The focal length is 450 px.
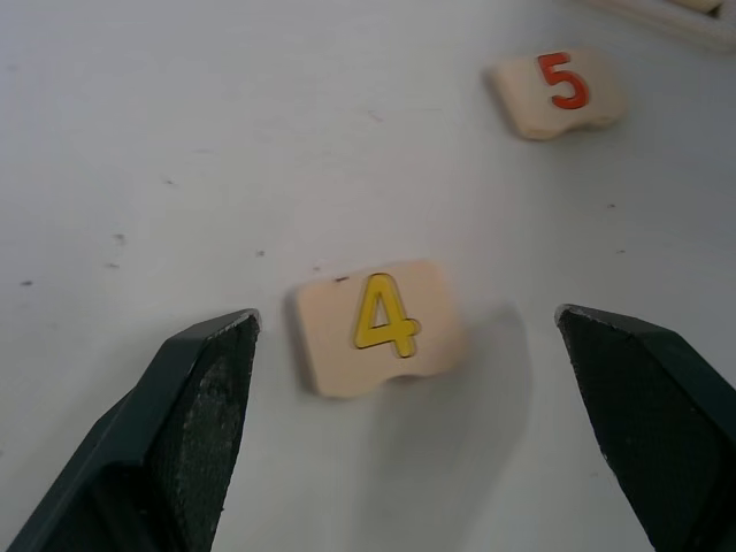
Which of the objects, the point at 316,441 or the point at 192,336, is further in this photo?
the point at 316,441

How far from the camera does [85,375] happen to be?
0.10 metres

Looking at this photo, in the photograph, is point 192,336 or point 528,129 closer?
point 192,336

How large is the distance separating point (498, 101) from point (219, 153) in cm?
8.3

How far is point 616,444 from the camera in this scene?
8.0cm

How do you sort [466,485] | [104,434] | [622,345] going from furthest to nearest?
[466,485] > [622,345] > [104,434]

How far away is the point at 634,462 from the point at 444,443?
39mm

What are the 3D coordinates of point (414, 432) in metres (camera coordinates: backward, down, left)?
(-0.102, 0.035, -0.011)

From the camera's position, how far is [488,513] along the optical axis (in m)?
0.10

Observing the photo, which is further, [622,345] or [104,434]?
[622,345]

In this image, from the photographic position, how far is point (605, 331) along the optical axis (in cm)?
8.4

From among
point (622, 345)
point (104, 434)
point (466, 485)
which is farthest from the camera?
point (466, 485)

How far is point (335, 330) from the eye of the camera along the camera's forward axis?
0.343 ft

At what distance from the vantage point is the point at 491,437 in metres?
0.10

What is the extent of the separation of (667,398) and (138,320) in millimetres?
102

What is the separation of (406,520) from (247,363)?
0.05 m

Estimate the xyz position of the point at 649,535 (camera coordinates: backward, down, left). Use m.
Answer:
(-0.071, 0.041, -0.045)

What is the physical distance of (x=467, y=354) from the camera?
10.9cm

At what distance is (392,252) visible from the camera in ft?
0.38

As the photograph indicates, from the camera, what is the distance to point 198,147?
11.7 centimetres

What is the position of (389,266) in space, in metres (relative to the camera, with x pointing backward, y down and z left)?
(-0.113, -0.002, -0.005)

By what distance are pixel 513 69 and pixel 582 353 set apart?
0.299 feet

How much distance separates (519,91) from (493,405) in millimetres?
91
